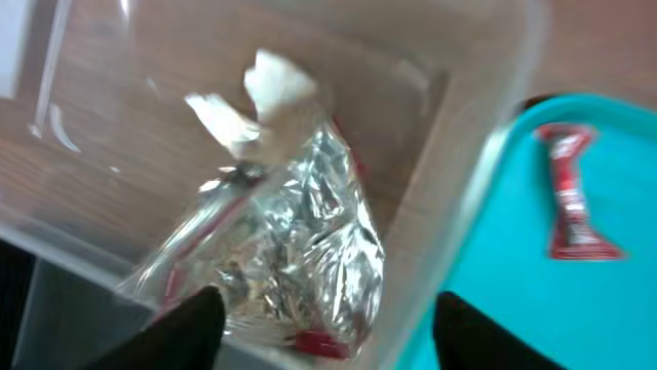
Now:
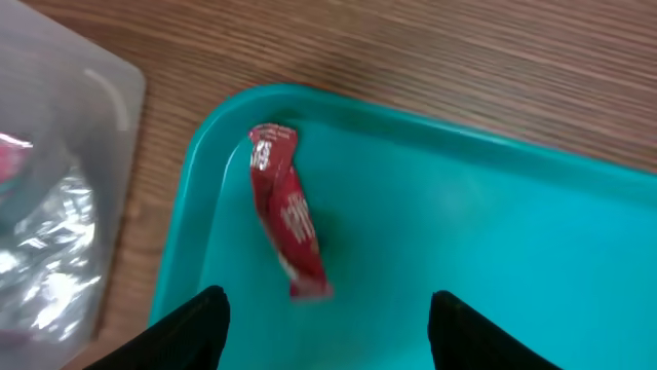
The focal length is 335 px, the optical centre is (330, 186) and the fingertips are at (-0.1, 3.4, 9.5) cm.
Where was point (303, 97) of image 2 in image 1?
[593, 105]
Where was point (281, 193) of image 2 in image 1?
[571, 176]
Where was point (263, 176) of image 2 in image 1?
[558, 163]
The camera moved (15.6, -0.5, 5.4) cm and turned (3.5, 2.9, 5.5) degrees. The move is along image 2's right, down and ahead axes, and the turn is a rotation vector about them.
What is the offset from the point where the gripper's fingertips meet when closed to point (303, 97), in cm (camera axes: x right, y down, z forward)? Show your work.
Same point in image 1: (593, 105)
Lens distortion: small
Without the rotation = (593, 105) rotated by (-3.5, -2.9, -5.5) degrees = (556, 106)
Disparity in x = 556 − 303 = 253 px
Pixels from centre = 556 − 330 = 226 px
Depth = (focal length × move right − pixels from centre × move ahead) / disparity = (335 × 15.6 − 226 × 5.4) / 253 = (5226 − 1220.4) / 253 = 4005.6 / 253 = 15.8 cm
Right of the camera = (x − centre x) × depth / focal length = (303 − 330) × 15.8 / 335 = -1.3 cm
Down from the camera = (y − centre y) × depth / focal length = (97 − 186) × 15.8 / 335 = -4.2 cm
Offset = (right, down, depth) − fingertips = (-1.3, -4.2, 15.8) − (-0.1, 3.4, 9.5) = (-1.2, -7.6, 6.3) cm
Is that point where the fingertips would close? no
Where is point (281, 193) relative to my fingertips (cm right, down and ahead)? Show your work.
Same point in image 1: (571, 176)
Lens distortion: small
Without the rotation = (571, 176) rotated by (-3.5, -2.9, -5.5) degrees = (545, 175)
Disparity in x = 545 − 281 = 264 px
Pixels from centre = 545 − 330 = 215 px
Depth = (focal length × move right − pixels from centre × move ahead) / disparity = (335 × 15.6 − 215 × 5.4) / 264 = (5226 − 1161) / 264 = 4065 / 264 = 15.4 cm
Right of the camera = (x − centre x) × depth / focal length = (281 − 330) × 15.4 / 335 = -2.3 cm
Down from the camera = (y − centre y) × depth / focal length = (193 − 186) × 15.4 / 335 = 0.3 cm
Offset = (right, down, depth) − fingertips = (-2.3, 0.3, 15.4) − (-0.1, 3.4, 9.5) = (-2.2, -3.1, 5.9) cm
Is that point where the fingertips would close? no
